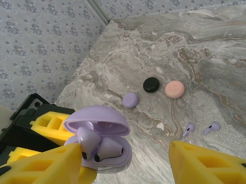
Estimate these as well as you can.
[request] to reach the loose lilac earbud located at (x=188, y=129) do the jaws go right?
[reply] yes
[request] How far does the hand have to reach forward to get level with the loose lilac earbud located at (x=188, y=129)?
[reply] 0.190m
